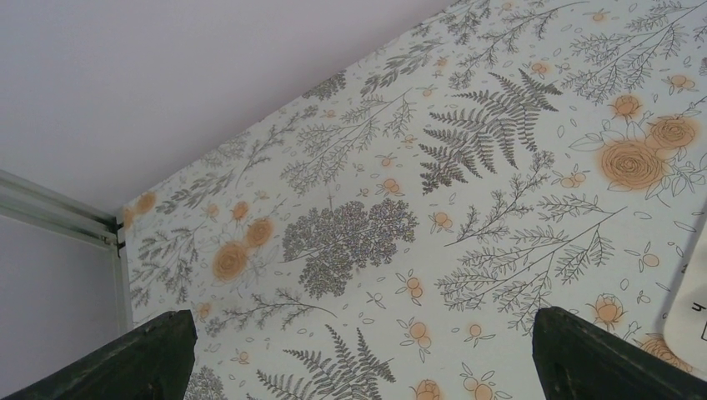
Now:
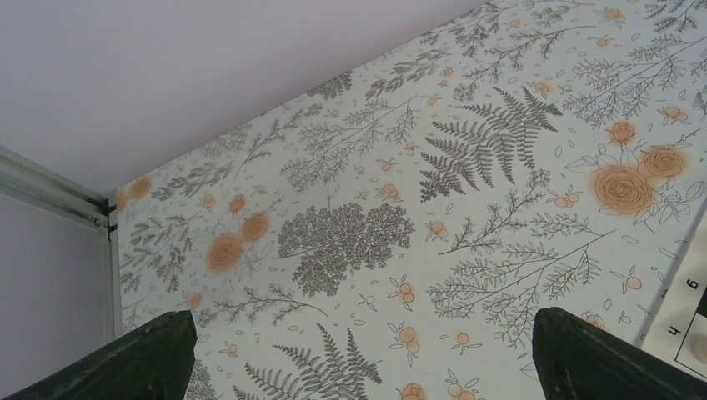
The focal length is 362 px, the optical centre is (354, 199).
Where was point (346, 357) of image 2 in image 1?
[357, 358]
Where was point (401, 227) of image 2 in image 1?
[404, 221]
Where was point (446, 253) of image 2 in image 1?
[452, 244]
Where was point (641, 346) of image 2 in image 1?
[663, 327]
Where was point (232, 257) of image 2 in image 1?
[238, 265]
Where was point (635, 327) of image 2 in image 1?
[656, 306]
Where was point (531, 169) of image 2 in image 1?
[534, 152]
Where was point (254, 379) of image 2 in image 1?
[267, 386]
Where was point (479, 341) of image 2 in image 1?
[492, 331]
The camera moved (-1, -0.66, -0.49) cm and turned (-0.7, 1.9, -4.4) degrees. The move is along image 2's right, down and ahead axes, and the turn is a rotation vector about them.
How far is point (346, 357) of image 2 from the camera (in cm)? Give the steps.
Same point in image 1: (357, 358)
Lens distortion: small
With the camera's turn undone = (357, 358) rotated by (0.7, -1.9, 4.4) degrees = (333, 352)
Disparity in x = 333 − 346 = -13 px
Pixels from centre = 333 − 354 = -21 px
Depth = (focal length × move right − pixels from centre × move ahead) ÷ disparity = (362 × (-1) − (-21) × (-0.49)) ÷ (-13) = (-362 − 10.29) ÷ (-13) = -372.29 ÷ (-13) = 28.6 cm
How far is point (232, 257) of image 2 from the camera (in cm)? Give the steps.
Same point in image 1: (238, 265)
Lens distortion: small
With the camera's turn undone = (238, 265) rotated by (0.7, -1.9, 4.4) degrees = (220, 252)
Disparity in x = 220 − 232 = -12 px
Pixels from centre = 220 − 354 = -134 px
Depth = (focal length × move right − pixels from centre × move ahead) ÷ disparity = (362 × (-1) − (-134) × (-0.49)) ÷ (-12) = (-362 − 65.66) ÷ (-12) = -427.66 ÷ (-12) = 35.6 cm
